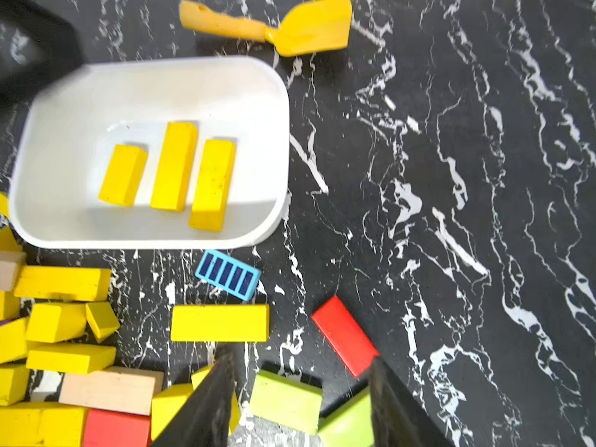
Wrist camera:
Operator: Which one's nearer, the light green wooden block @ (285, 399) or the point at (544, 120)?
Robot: The light green wooden block @ (285, 399)
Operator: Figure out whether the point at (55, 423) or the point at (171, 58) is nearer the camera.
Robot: The point at (55, 423)
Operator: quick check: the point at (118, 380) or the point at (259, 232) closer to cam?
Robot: The point at (259, 232)
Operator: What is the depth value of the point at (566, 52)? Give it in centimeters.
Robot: 27.4 cm
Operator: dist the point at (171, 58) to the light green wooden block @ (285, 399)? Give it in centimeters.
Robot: 38.5 cm
